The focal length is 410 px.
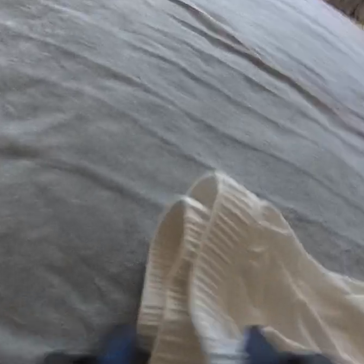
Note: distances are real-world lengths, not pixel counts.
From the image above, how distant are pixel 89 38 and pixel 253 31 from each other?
1.016ft

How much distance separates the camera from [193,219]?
17.3 centimetres

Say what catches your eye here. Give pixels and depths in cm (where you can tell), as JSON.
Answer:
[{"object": "grey bed", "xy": [1, 73], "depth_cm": 23.3}, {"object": "cream garment", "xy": [300, 290]}]

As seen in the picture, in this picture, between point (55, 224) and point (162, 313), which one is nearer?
point (162, 313)

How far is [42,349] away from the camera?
13.5 centimetres

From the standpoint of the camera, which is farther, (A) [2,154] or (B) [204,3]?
(B) [204,3]

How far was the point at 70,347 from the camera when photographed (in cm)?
14.2

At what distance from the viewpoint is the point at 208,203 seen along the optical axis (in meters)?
0.184

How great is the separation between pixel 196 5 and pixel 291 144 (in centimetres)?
26.4

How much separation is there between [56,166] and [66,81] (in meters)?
0.082

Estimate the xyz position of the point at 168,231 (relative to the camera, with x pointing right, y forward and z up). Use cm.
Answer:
(-0.6, 17.7, -2.2)

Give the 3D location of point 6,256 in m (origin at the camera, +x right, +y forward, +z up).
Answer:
(-0.072, 0.154, -0.029)

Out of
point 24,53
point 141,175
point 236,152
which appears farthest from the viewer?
point 236,152

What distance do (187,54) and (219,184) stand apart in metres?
0.230

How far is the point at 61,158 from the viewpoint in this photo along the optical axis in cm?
20.6

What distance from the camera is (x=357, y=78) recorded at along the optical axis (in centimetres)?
71.2

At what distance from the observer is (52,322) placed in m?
0.145

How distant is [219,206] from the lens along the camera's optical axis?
0.179m
